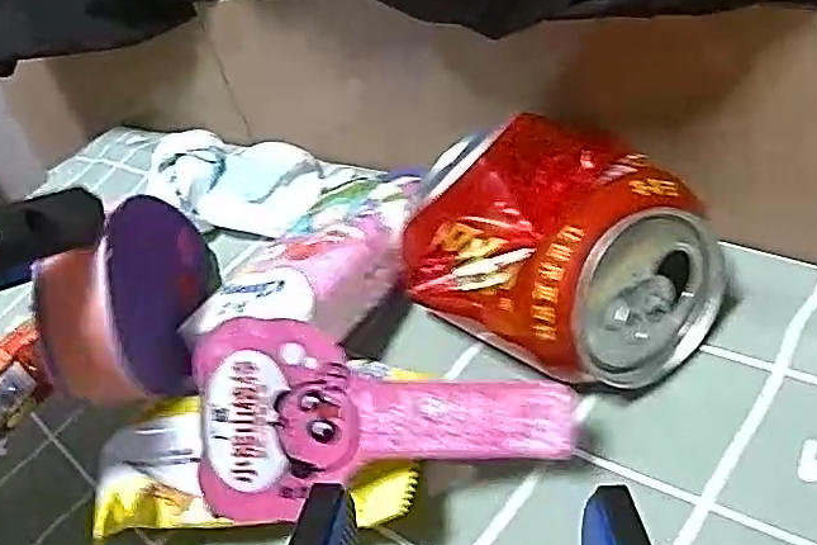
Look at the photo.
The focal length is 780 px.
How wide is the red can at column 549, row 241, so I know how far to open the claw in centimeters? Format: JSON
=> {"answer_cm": 7.1}
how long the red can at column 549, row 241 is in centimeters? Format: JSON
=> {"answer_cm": 10.3}
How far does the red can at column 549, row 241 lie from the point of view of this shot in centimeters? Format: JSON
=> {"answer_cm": 21.1}
